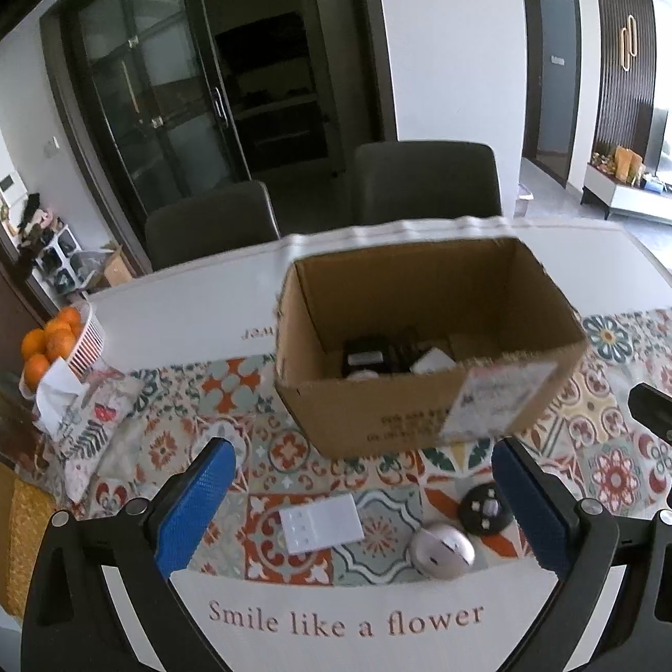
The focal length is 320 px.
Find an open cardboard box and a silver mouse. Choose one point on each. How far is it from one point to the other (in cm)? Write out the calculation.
Open cardboard box: pixel (408, 413), depth ≈ 24.3 cm
Silver mouse: pixel (442, 549), depth ≈ 23.1 cm
Difference across the image ≈ 12.7 cm
Depth difference = 24.3 - 23.1 = 1.2 cm
Straight-line distance = √(difference across the image² + depth difference²) = √(12.7² + 1.2²) = 12.8 cm
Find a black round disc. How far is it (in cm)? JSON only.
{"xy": [486, 509], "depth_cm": 24.9}
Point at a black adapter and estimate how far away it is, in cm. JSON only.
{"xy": [365, 355], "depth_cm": 35.0}
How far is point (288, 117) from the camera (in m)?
2.408
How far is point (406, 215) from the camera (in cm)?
72.7
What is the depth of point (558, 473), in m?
0.278
